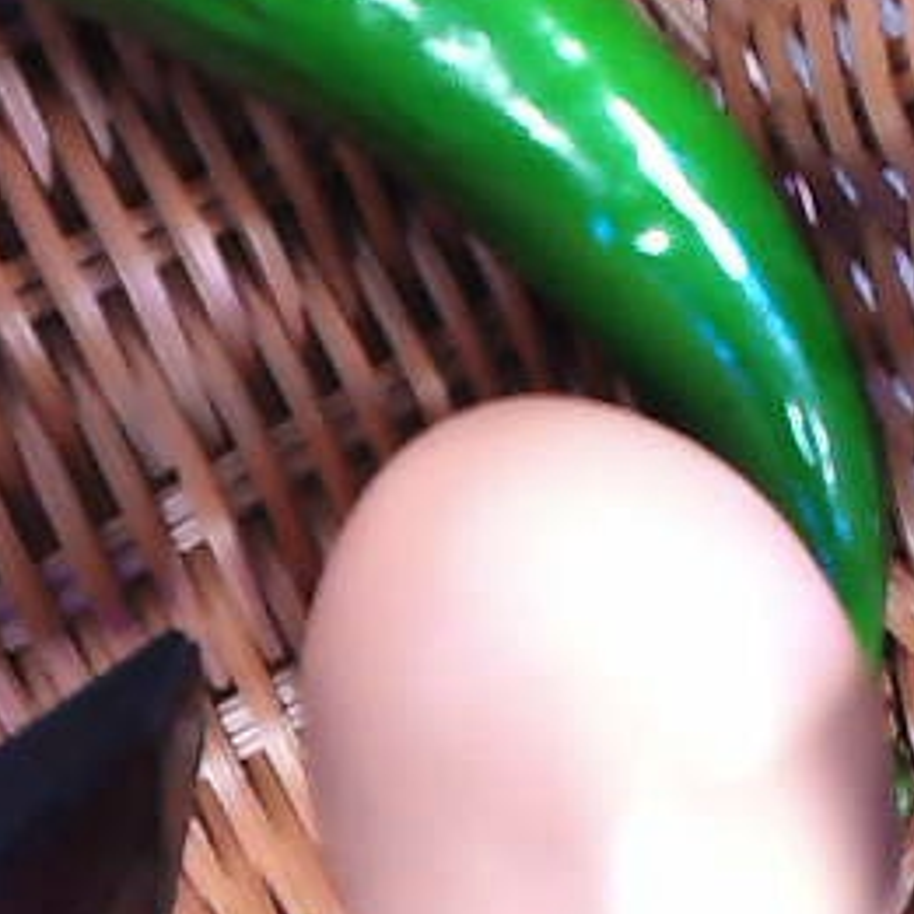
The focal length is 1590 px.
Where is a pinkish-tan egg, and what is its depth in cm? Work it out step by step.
Pixel: (600, 761)
Edge pixels: (309, 759), (884, 759)
Apparent size = 884 - 309 = 575 px
Real size ~ 4.2 cm
Distance = focal length * real size / apparent size = 1590 * 4.2 / 575 = 11.6 cm
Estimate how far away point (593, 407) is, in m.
0.12
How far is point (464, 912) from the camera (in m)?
0.11
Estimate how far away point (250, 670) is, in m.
0.14
